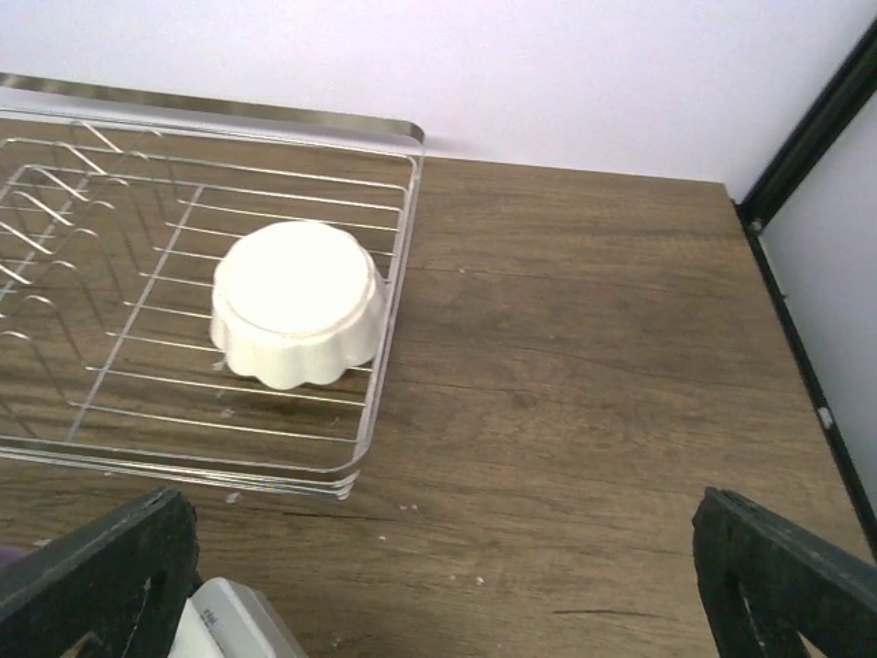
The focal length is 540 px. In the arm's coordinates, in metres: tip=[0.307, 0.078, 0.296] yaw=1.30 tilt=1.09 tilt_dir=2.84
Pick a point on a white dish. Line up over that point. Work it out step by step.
White dish: pixel (299, 294)
Going straight down, the gripper lands: below the image
Gap right in the image ~ -0.091 m
Gap up in the image ~ 0.220 m
Image right, in the arm's axes = (cos(yaw), sin(yaw)) = (cos(1.30), sin(1.30)) = (0.267, 0.964)
Image up, in the arm's axes = (-sin(yaw), cos(yaw)) = (-0.964, 0.267)
Move = gap right * image right + gap up * image up = -0.091 * (0.267, 0.964) + 0.220 * (-0.964, 0.267) = (-0.236, -0.029) m
Goal = tip + move = (0.307, 0.078) + (-0.236, -0.029) = (0.071, 0.049) m
Length of the move = sqrt((-0.236)**2 + (-0.029)**2) = 0.238 m
Lined up before the move (within 0.02 m)? 0.238 >= 0.02, so no
